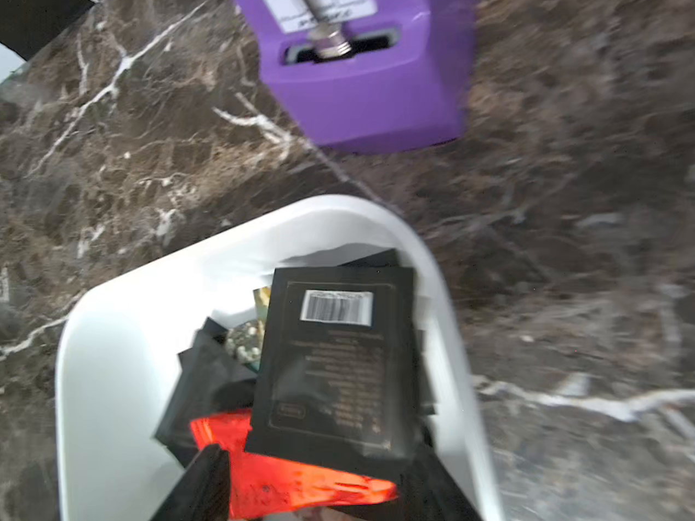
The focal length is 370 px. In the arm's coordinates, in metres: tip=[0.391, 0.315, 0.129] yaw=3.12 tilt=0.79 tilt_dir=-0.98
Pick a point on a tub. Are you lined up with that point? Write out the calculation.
Tub: pixel (85, 393)
Where the gripper would land if lowered straight down: (396, 400)
Offset right in the image ≈ -0.199 m
Offset up in the image ≈ -0.015 m
Image right, in the arm's axes = (cos(yaw), sin(yaw)) = (cos(3.12), sin(3.12)) = (-1.000, 0.022)
Image up, in the arm's axes = (-sin(yaw), cos(yaw)) = (-0.022, -1.000)
Move = offset right × image right + offset up × image up = -0.199 × (-1.000, 0.022) + (-0.015) × (-0.022, -1.000) = (0.199, 0.011) m
New position = tip + move = (0.391, 0.315) + (0.199, 0.011) = (0.590, 0.326) m
Distance to move = √(0.199² + 0.011²) = 0.199 m
Lined up (within 0.02 m)? 0.199 ≥ 0.02, so no
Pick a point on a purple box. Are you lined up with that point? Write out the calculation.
Purple box: pixel (357, 97)
Where the gripper would land if lowered straight down: (396, 400)
Offset right in the image ≈ -0.010 m
Offset up in the image ≈ 0.124 m
Image right, in the arm's axes = (cos(yaw), sin(yaw)) = (cos(3.12), sin(3.12)) = (-1.000, 0.022)
Image up, in the arm's axes = (-sin(yaw), cos(yaw)) = (-0.022, -1.000)
Move = offset right × image right + offset up × image up = -0.010 × (-1.000, 0.022) + 0.124 × (-0.022, -1.000) = (0.007, -0.124) m
New position = tip + move = (0.391, 0.315) + (0.007, -0.124) = (0.398, 0.191) m
Distance to move = √(0.007² + (-0.124)²) = 0.124 m
Lined up (within 0.02 m)? 0.124 ≥ 0.02, so no
